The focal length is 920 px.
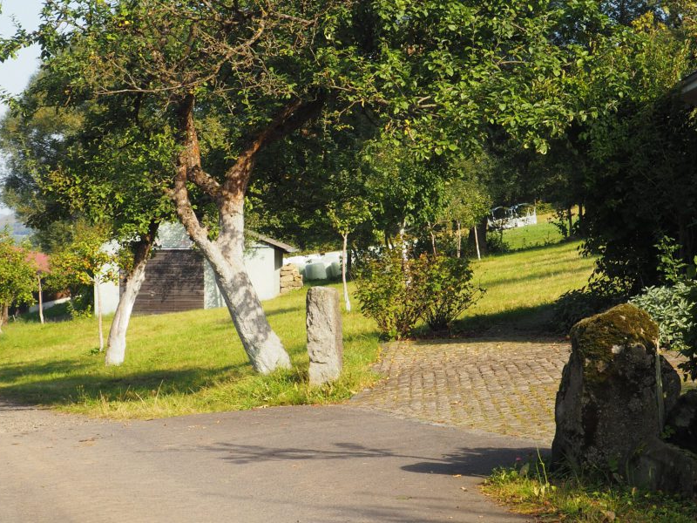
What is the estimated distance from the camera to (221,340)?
27.8 meters

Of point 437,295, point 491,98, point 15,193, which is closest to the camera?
point 491,98

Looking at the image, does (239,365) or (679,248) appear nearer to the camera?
(679,248)

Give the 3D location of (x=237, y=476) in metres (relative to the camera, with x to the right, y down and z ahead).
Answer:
(-0.96, 1.85, 7.92)

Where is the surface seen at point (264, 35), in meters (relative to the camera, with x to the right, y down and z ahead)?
(-1.25, -3.37, 13.67)

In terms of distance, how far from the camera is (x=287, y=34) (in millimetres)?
14208

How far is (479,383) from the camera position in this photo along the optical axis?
1255 centimetres

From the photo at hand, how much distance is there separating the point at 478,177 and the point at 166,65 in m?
34.7

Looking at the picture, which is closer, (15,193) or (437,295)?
(437,295)

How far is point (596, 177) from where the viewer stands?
15.6m

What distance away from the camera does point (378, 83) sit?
537 inches

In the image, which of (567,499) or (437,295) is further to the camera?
(437,295)

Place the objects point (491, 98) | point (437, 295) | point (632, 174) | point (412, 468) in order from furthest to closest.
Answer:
point (437, 295) > point (632, 174) > point (491, 98) > point (412, 468)

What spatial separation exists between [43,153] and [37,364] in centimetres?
2837

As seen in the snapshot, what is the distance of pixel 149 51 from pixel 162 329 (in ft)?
71.1

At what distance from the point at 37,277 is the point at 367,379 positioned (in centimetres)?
3372

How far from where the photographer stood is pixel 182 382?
18.4 metres

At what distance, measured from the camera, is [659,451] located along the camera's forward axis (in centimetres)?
597

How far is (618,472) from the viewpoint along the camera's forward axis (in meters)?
6.27

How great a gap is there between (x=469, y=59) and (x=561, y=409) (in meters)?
8.04

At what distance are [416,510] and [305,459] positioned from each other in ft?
7.88

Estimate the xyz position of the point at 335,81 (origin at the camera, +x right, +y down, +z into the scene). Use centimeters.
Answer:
(-18, -262, 1337)

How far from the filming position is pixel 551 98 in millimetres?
14635
